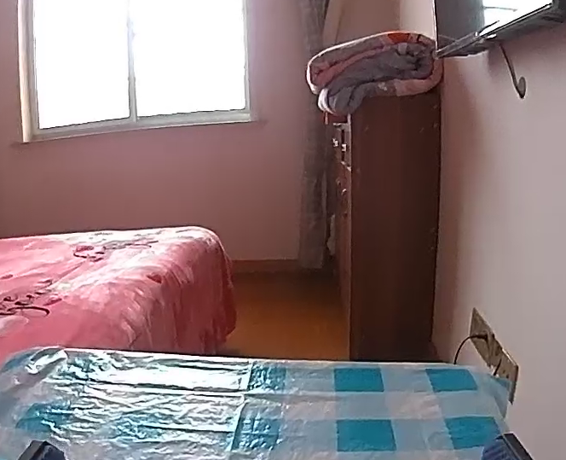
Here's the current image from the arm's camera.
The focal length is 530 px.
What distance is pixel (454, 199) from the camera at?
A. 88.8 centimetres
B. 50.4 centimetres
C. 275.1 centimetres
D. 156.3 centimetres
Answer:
D
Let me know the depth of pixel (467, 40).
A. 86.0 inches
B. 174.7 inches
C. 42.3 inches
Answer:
C
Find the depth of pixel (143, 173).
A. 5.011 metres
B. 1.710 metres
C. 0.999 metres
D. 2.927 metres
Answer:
D
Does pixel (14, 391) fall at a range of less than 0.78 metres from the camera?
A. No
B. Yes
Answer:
B
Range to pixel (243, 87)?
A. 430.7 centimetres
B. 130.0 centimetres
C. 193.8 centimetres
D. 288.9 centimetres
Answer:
D
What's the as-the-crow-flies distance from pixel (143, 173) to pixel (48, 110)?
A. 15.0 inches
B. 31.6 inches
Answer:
B
